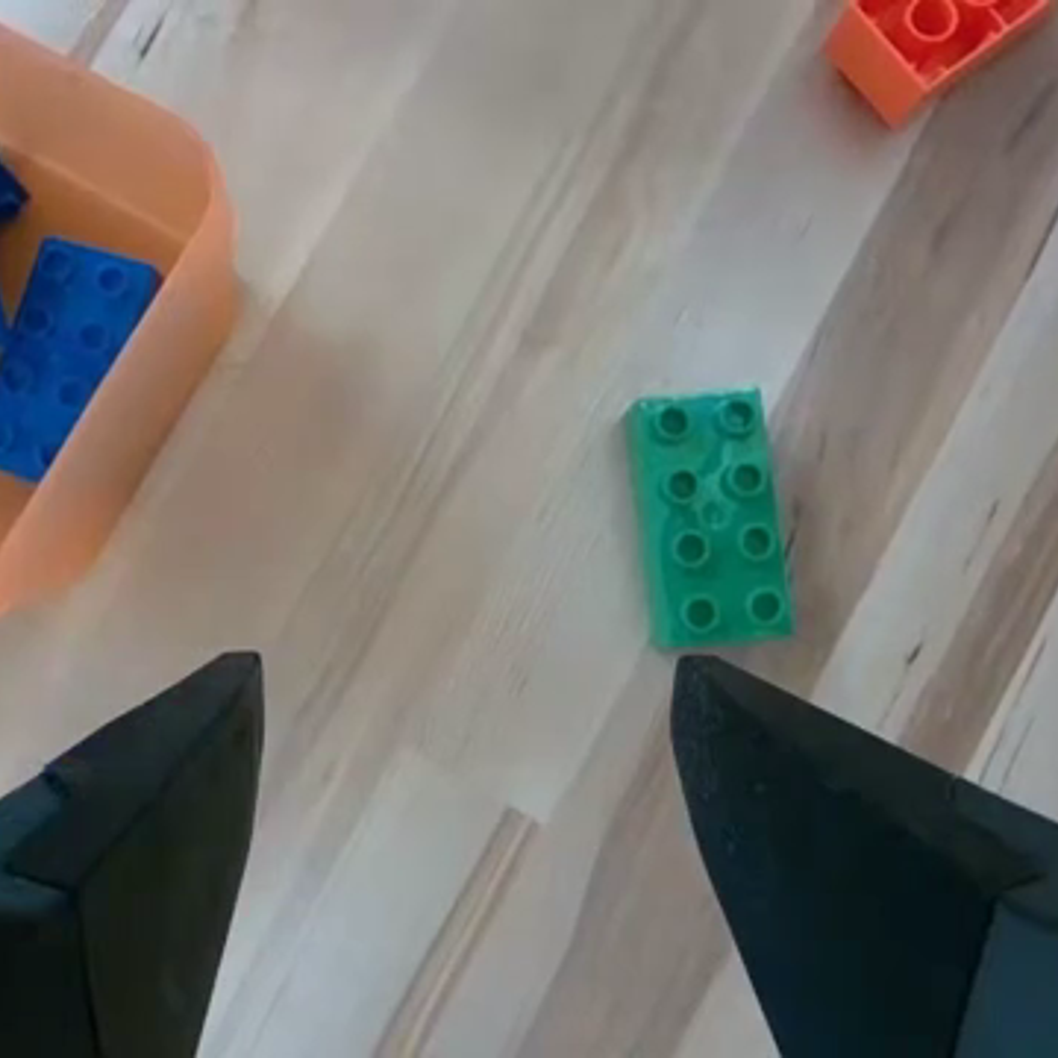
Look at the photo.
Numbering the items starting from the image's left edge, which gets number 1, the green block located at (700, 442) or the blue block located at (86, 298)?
the blue block
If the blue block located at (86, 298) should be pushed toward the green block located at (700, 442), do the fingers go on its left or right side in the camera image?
left
